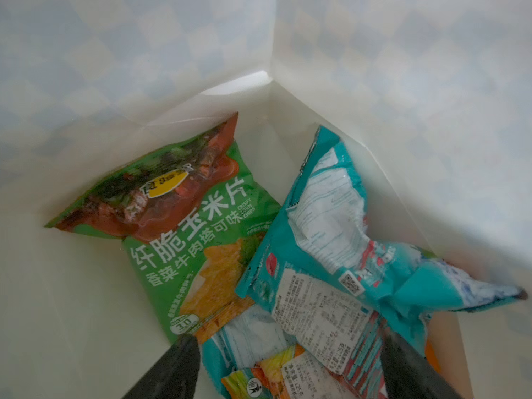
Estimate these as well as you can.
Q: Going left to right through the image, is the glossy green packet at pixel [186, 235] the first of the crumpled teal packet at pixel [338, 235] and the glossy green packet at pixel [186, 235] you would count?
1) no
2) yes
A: 2
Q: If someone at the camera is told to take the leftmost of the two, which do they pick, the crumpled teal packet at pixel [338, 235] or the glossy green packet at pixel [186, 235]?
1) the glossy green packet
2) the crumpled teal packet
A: 1
